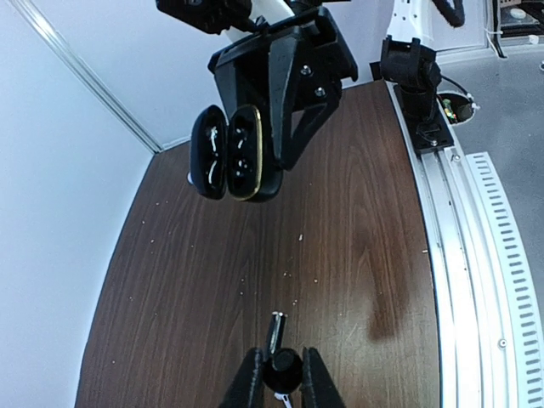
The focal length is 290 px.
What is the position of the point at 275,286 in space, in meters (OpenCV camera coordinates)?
(-0.005, 0.106, 0.407)

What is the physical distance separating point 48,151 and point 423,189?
31.99 inches

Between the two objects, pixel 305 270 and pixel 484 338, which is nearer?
pixel 484 338

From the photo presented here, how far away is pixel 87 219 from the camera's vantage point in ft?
2.06

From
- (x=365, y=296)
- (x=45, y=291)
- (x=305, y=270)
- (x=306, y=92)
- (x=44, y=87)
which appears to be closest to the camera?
(x=306, y=92)

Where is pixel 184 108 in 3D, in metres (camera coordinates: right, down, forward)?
(-0.274, -0.301, 0.758)

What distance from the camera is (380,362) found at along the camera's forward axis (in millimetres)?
288

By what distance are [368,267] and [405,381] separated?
15.5 centimetres

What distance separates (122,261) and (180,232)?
195mm

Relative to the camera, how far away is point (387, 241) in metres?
0.37

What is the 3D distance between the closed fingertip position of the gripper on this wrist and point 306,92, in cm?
15.9

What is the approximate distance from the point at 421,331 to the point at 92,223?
2.467 feet

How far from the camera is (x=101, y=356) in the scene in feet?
1.58

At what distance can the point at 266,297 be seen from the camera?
0.40 meters

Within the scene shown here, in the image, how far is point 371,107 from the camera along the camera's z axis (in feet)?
1.71

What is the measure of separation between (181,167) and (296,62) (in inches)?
24.48

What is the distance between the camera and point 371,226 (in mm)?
391

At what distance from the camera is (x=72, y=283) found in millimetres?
555

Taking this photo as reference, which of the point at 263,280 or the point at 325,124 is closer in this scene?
the point at 263,280

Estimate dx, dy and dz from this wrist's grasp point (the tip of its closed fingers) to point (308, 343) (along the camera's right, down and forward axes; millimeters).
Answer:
(37, 114, 246)

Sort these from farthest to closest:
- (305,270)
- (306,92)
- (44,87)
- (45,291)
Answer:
(44,87) → (45,291) → (305,270) → (306,92)

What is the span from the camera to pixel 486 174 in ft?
1.12

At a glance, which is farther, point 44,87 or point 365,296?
point 44,87

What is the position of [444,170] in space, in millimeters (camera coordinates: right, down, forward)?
(250, -64, 380)

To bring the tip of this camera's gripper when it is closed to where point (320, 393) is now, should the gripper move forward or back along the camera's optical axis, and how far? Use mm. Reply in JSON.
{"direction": "back", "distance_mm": 29}

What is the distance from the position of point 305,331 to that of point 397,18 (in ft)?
1.52

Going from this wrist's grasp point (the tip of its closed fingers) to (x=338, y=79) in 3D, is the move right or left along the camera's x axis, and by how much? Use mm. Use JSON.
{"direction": "right", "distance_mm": 43}
